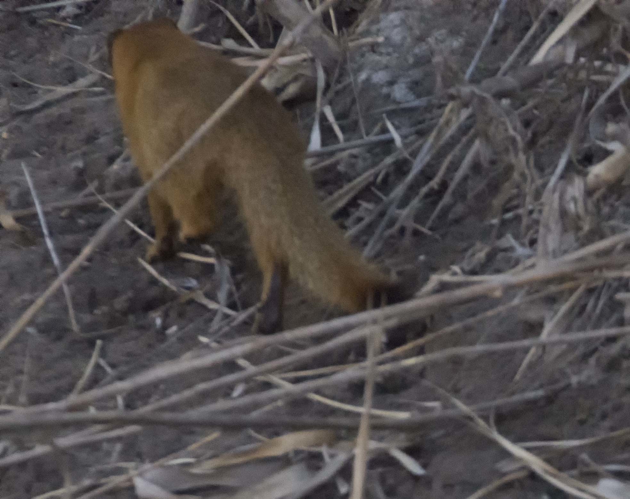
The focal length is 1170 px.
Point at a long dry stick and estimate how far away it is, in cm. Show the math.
Location: (52, 250)
Edges: (23, 162), (78, 334)
Size in pixels = √((78 - 23)² + (334 - 162)²) = 181 px
Physical size ≈ 21.4 cm
Depth = focal length · physical size / size in pixels = 1170 · 21.4 / 181 = 138.3 cm
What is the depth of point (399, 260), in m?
1.303
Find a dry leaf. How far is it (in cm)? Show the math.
Location: (271, 448)
Edges: (192, 470), (333, 432)
Size in pixels = √((333 - 192)² + (470 - 432)²) = 146 px
Physical size ≈ 13.3 cm
Depth = focal length · physical size / size in pixels = 1170 · 13.3 / 146 = 106.6 cm
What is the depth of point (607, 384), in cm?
105.1
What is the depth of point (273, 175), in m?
1.204
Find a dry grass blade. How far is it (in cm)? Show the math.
Location: (325, 399)
Edges: (236, 362), (409, 416)
Size in pixels = √((409 - 236)² + (416 - 362)²) = 181 px
Physical size ≈ 17.4 cm
Depth = focal length · physical size / size in pixels = 1170 · 17.4 / 181 = 112.5 cm
